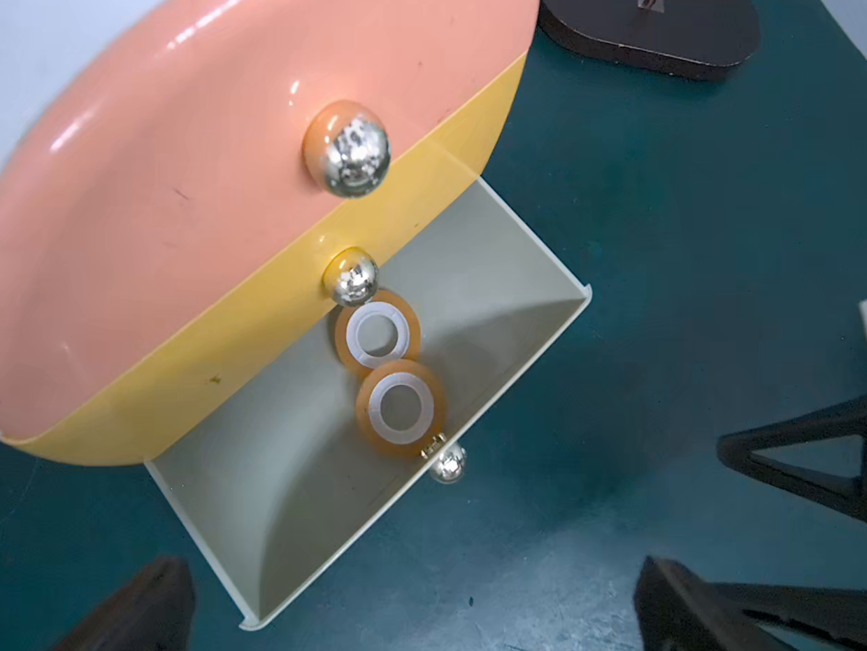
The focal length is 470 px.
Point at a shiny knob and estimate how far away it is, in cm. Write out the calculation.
Location: (346, 146)
Edges: (308, 127), (386, 172)
Apparent span = √((386 − 308)² + (172 − 127)²) = 90 px
Real span ≈ 2.1 cm
Depth = focal length × real span / apparent span = 470 × 2.1 / 90 = 11.0 cm
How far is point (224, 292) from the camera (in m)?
0.138
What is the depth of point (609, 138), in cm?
38.9
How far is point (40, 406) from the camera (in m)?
0.118
